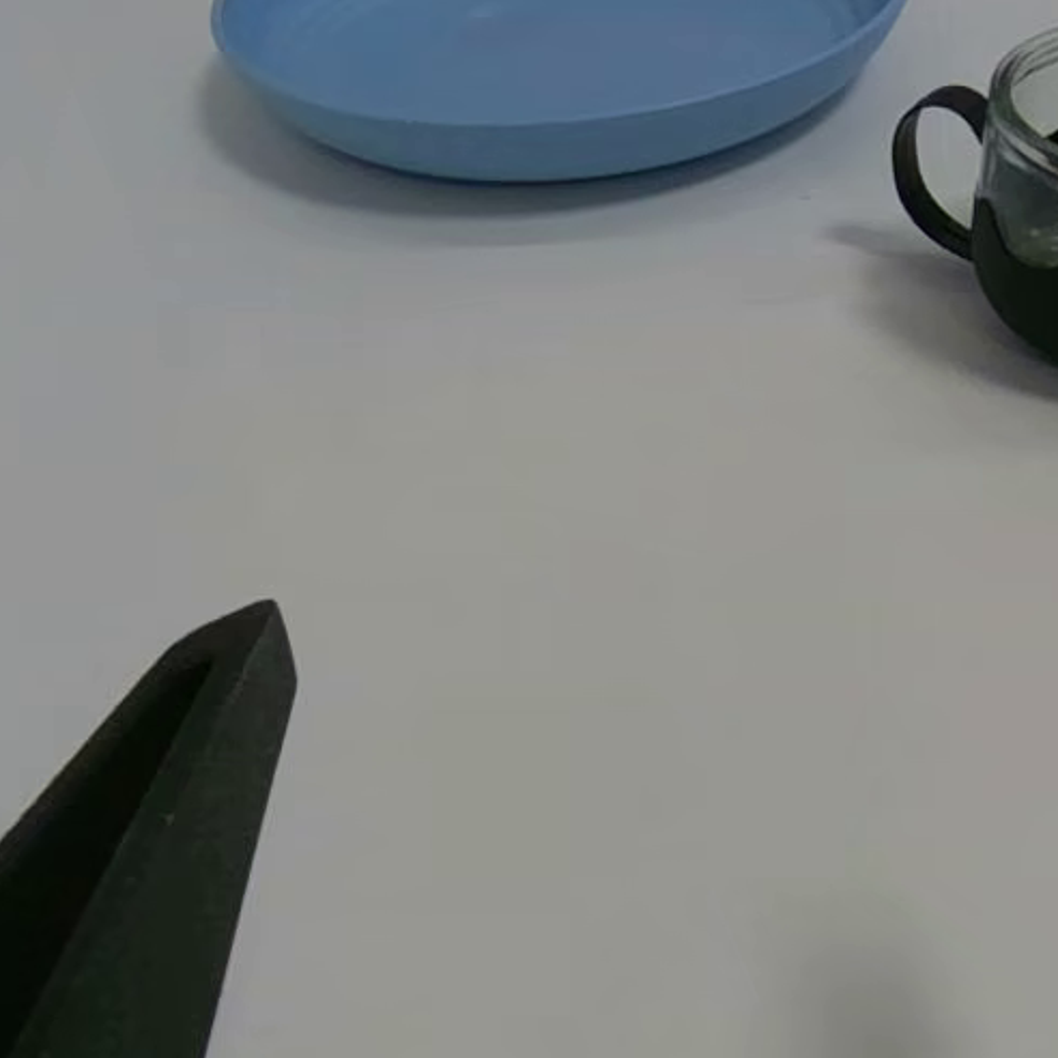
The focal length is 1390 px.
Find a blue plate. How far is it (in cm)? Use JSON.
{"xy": [562, 31], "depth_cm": 42.8}
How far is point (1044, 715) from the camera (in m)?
0.236
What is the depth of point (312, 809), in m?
0.229
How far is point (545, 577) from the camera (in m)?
0.265
